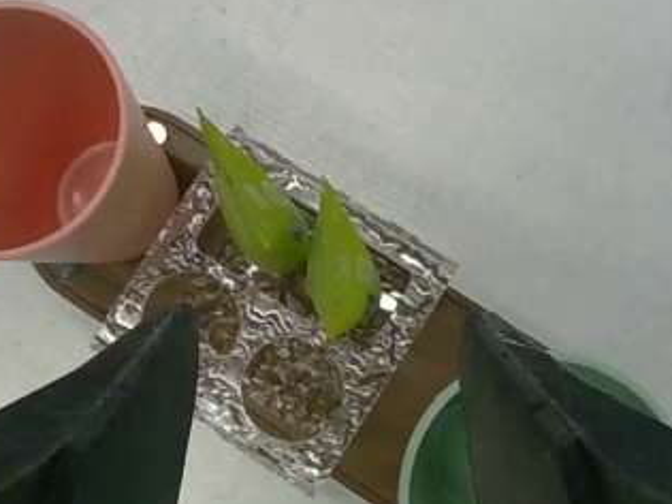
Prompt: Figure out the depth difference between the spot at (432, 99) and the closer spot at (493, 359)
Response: Roughly 12.0 inches

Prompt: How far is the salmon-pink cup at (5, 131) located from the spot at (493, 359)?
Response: Roughly 11.1 inches

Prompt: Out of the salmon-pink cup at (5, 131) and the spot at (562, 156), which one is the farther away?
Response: The spot at (562, 156)

